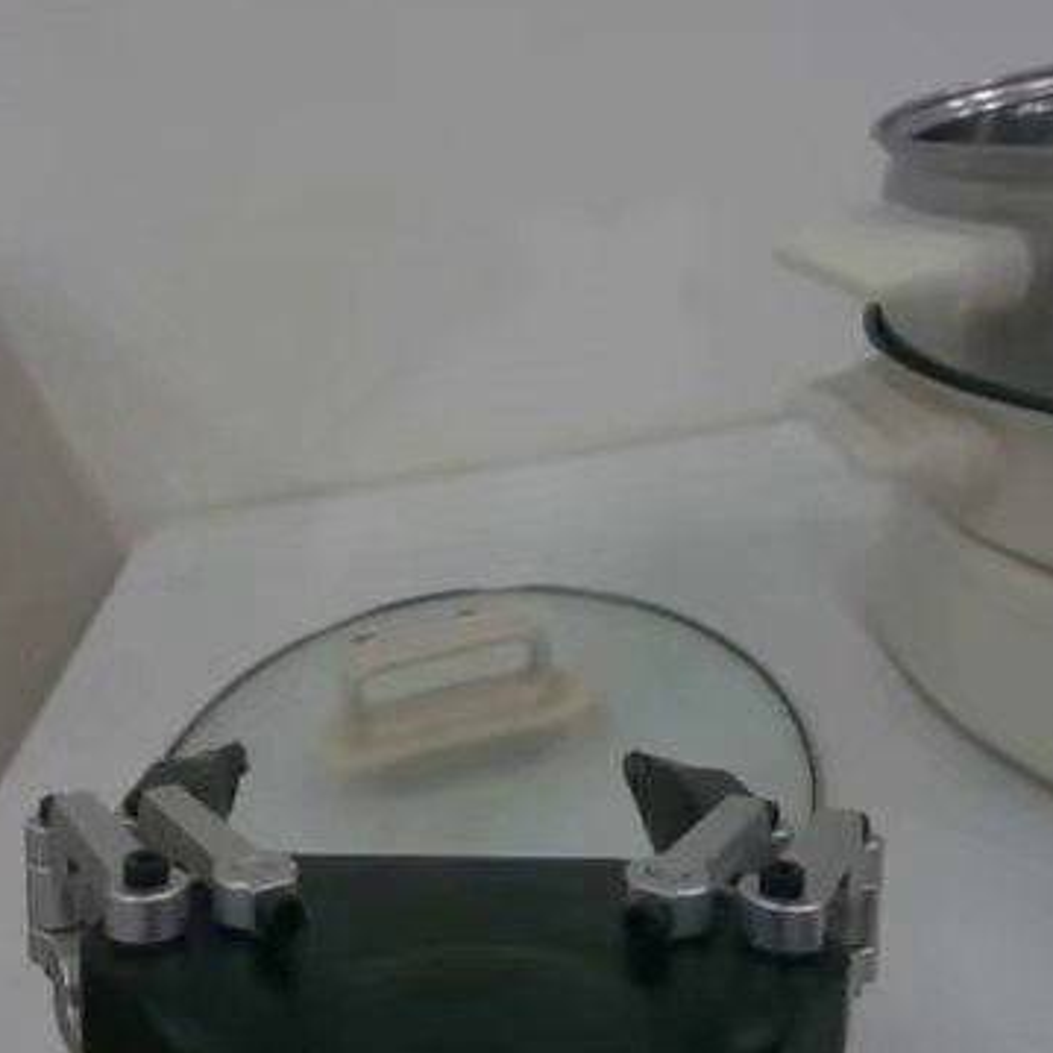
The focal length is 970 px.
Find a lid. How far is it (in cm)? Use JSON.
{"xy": [438, 725], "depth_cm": 38.7}
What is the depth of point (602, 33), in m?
0.57
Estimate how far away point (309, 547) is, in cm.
62.7
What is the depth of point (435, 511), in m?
0.64
